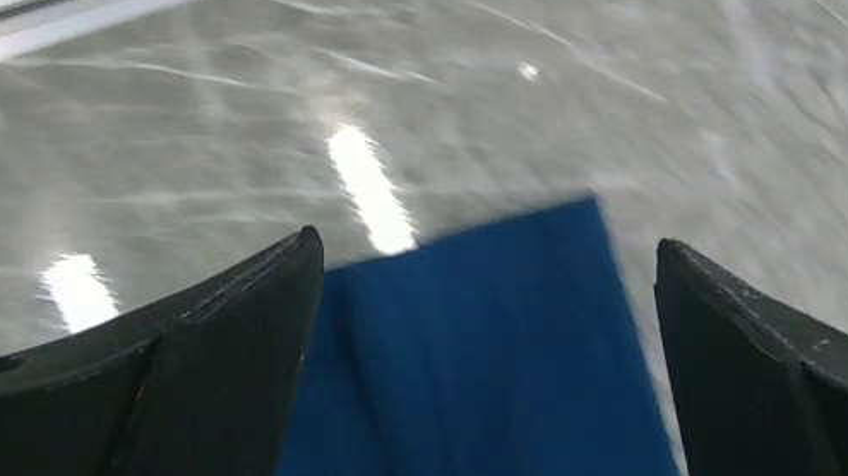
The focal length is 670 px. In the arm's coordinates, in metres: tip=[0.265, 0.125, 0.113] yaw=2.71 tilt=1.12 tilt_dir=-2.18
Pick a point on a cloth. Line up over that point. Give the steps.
Cloth: pixel (475, 437)
Where the gripper would land: (402, 275)
Gap right in the picture ≈ 0.029 m
Gap up in the picture ≈ -0.057 m
Picture right, in the arm's axes = (cos(yaw), sin(yaw)) = (cos(2.71), sin(2.71)) = (-0.908, 0.418)
Picture up, in the arm's axes = (-sin(yaw), cos(yaw)) = (-0.418, -0.908)
Move = gap right × picture right + gap up × picture up = 0.029 × (-0.908, 0.418) + (-0.057) × (-0.418, -0.908) = (-0.003, 0.064) m
Target = tip + move = (0.265, 0.125) + (-0.003, 0.064) = (0.262, 0.189) m
Length of the move = √((-0.003)² + 0.064²) = 0.064 m
Already lined up (within 0.02 m)? 0.064 ≥ 0.02, so no
